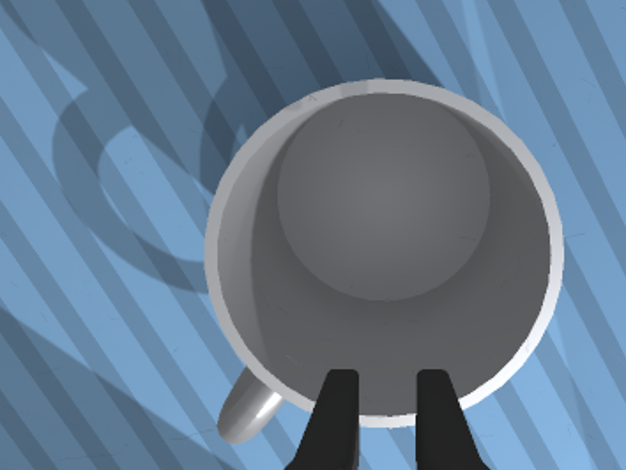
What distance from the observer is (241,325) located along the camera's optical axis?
0.554ft

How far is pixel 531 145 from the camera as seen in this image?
0.793 feet

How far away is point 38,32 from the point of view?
0.251 m

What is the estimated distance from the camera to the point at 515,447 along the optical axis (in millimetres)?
267

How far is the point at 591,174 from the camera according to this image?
0.792 feet

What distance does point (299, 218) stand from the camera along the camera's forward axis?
25.2cm

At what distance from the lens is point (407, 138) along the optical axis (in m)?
0.242

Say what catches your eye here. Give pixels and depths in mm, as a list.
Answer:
- mug [379, 251]: 251 mm

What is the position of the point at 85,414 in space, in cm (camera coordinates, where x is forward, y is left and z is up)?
(28.1, 8.7, -7.0)

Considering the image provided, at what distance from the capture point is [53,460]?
287mm
